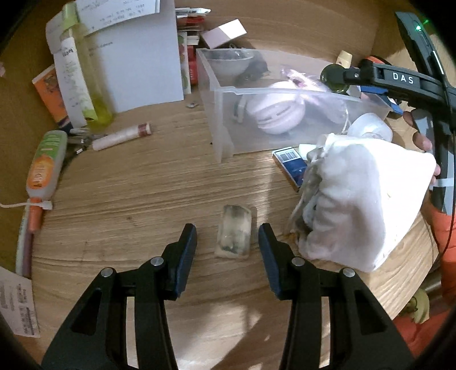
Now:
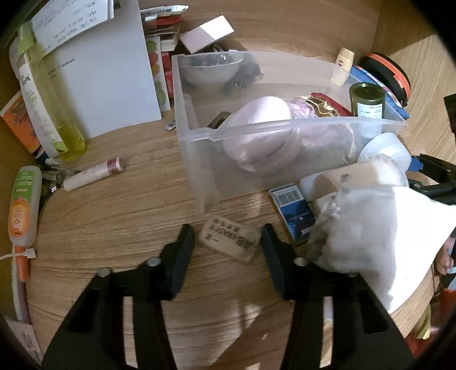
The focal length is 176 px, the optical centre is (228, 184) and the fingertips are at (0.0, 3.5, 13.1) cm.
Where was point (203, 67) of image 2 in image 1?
[220, 60]
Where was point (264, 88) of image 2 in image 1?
[271, 82]
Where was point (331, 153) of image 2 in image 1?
[326, 125]
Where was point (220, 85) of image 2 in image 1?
[233, 77]
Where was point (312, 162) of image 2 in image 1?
[310, 130]
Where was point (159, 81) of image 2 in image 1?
[184, 68]
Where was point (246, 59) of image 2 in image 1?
[256, 57]
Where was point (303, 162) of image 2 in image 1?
[302, 130]
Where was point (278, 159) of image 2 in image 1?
[285, 119]
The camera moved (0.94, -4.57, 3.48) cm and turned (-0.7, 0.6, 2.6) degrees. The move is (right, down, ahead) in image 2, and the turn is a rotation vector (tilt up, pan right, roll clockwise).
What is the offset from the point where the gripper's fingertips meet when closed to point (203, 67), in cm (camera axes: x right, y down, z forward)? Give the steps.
Same point in image 1: (220, 60)
Lens distortion: too large to triangulate
Estimated depth ≈ 17.9 cm
Right of the camera ≈ -3.1 cm
Down from the camera ≈ -14.4 cm
From the fingertips = (right, down, depth) - fingertips = (-3.1, -14.4, 17.9) - (0.0, 3.5, 13.1) = (-3.1, -17.9, 4.8) cm
Between the fingers? no
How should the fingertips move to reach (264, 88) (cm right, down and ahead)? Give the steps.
Same point in image 1: (271, 82)
Lens distortion: too large to triangulate
Estimated depth ≈ 23.0 cm
Right of the camera ≈ 5.3 cm
Down from the camera ≈ -14.3 cm
From the fingertips = (right, down, depth) - fingertips = (5.3, -14.3, 23.0) - (0.0, 3.5, 13.1) = (5.3, -17.8, 9.9) cm
Between the fingers? no
